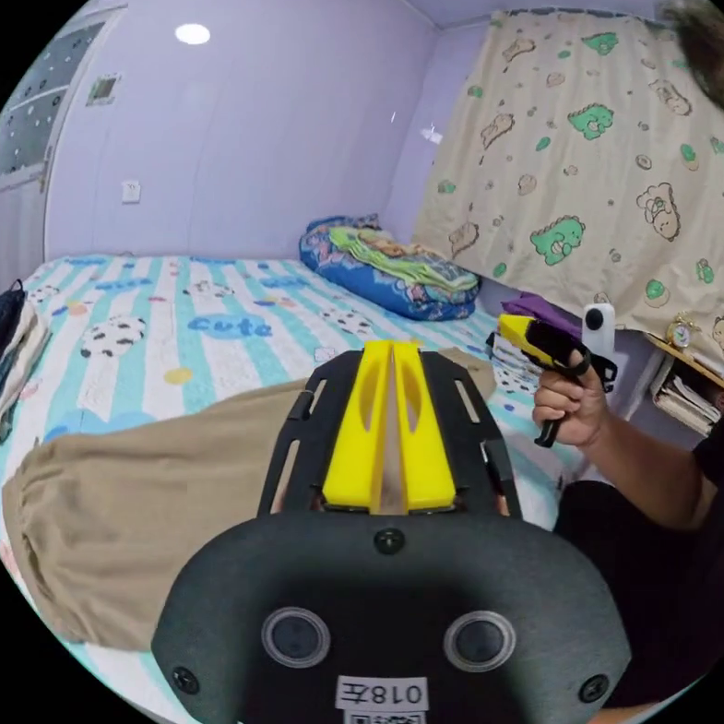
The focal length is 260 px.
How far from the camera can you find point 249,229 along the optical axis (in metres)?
1.36

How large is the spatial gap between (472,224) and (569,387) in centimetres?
132.5

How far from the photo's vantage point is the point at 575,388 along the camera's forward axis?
0.24 meters

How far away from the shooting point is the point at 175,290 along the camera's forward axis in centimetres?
79.8

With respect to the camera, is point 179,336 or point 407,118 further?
point 407,118

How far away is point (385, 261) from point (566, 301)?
35.12 inches

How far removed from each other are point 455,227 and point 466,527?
164.1 cm

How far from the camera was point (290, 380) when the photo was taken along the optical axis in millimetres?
549

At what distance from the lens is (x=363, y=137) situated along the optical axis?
1.41 metres

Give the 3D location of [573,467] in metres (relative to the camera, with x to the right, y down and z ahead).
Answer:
(0.488, 0.264, 0.455)

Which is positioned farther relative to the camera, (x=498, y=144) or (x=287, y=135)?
(x=287, y=135)

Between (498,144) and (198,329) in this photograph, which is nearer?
(198,329)

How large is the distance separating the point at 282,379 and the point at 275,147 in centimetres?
147.2

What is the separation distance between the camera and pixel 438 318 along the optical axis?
45.70 inches

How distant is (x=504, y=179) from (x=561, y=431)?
1.37 m

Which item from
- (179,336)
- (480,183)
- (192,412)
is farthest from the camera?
(480,183)

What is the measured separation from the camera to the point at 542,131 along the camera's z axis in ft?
2.43

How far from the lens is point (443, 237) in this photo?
1433 millimetres

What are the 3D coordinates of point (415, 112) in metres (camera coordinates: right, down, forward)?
(0.357, -1.972, 1.430)

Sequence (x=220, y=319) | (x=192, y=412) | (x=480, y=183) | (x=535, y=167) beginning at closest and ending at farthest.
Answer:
(x=192, y=412)
(x=220, y=319)
(x=535, y=167)
(x=480, y=183)

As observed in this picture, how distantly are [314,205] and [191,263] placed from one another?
865 mm

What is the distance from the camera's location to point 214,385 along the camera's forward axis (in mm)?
470

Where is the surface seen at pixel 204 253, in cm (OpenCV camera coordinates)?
(-92.4, -59.5, 126.7)
